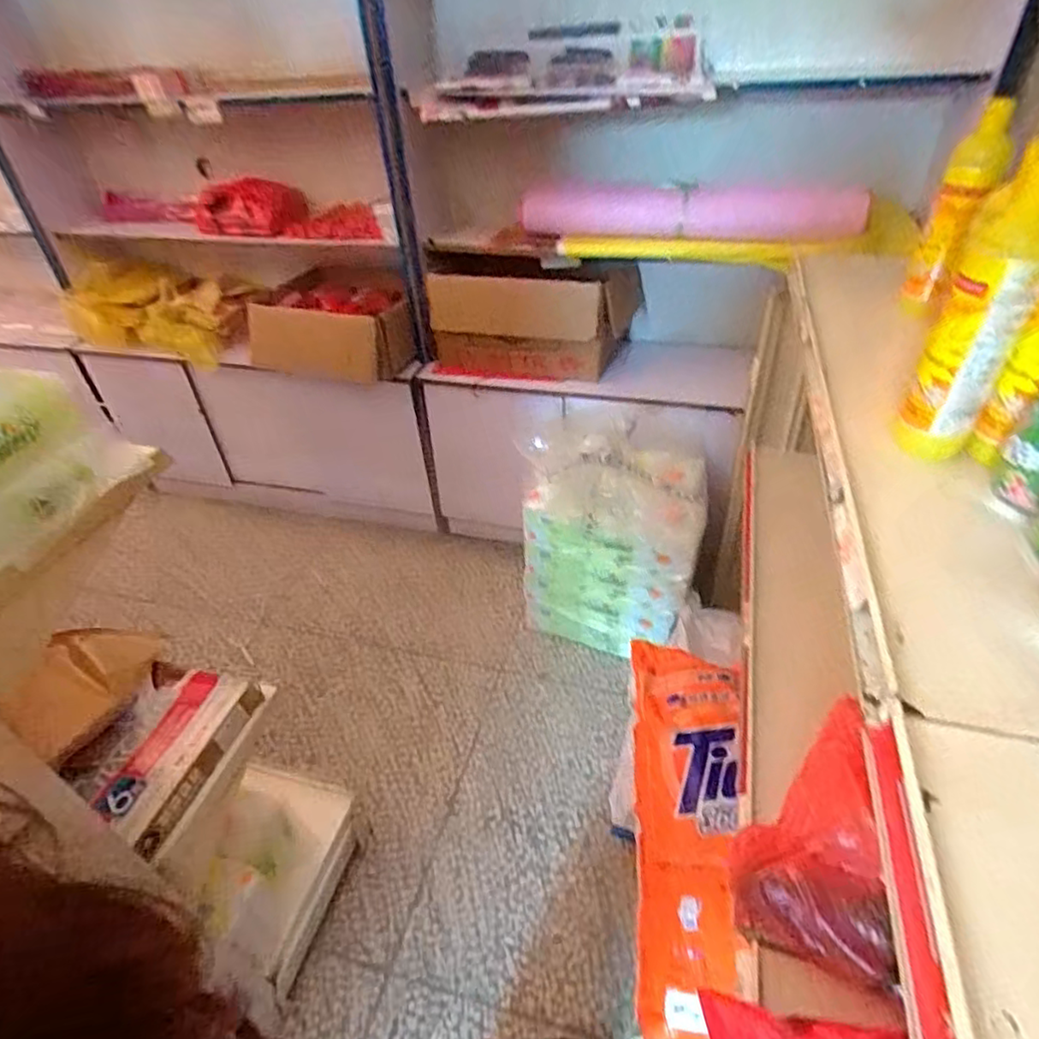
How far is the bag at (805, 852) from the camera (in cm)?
58.5
